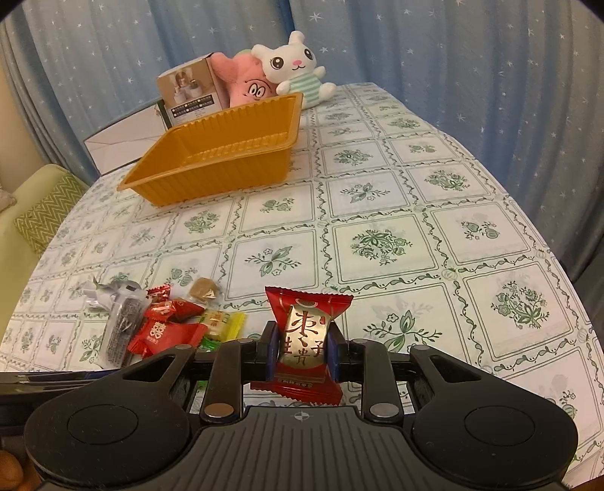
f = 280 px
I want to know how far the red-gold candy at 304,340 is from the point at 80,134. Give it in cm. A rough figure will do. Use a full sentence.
Between the red-gold candy at 304,340 and the point at 80,134, the distance is 156 cm.
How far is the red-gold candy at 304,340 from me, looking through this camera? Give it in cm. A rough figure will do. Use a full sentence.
Judging by eye, the red-gold candy at 304,340 is 13 cm from the camera.
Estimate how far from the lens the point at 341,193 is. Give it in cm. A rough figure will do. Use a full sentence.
The photo places the point at 341,193 at a depth of 31 cm.
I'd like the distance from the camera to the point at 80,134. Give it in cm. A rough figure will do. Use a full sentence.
The depth of the point at 80,134 is 99 cm.
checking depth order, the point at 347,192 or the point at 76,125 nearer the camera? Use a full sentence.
Between the point at 347,192 and the point at 76,125, the lens is nearest to the point at 347,192.
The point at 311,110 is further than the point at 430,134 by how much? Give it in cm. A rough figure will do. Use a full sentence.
The camera's distance to the point at 311,110 is greater than its distance to the point at 430,134 by 16 cm.
